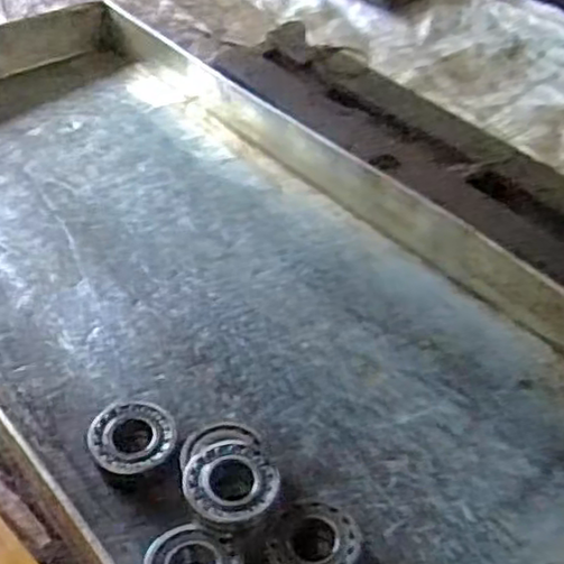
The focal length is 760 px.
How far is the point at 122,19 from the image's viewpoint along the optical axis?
5.363 feet

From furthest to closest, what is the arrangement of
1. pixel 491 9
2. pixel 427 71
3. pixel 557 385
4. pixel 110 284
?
pixel 491 9
pixel 427 71
pixel 110 284
pixel 557 385

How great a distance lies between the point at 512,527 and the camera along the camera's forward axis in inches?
34.99

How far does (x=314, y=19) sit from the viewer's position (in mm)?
2070

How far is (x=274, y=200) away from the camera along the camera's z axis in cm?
133.3

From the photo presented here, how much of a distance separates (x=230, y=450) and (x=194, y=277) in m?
0.378

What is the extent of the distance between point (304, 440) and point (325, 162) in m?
0.531

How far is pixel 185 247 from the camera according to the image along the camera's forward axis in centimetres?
125.4

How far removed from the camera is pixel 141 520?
0.887 meters

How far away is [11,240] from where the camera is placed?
1.271 m

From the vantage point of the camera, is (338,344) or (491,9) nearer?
(338,344)

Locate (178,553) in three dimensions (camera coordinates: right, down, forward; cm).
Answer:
(-11.9, 31.3, 84.2)

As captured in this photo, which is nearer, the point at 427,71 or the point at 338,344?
the point at 338,344

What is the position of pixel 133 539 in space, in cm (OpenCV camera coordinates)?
(-17.6, 30.7, 86.8)

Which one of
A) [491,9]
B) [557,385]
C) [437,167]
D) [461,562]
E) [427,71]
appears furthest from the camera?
[491,9]

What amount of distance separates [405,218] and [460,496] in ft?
1.524

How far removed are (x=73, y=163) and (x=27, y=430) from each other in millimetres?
591

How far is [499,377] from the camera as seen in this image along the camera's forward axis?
3.414ft

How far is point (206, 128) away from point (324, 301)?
0.504 metres

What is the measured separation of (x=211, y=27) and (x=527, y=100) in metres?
0.804

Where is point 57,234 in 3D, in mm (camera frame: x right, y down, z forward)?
(-378, -77, 1285)

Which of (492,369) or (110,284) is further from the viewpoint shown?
(110,284)

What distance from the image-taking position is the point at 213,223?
4.248 ft
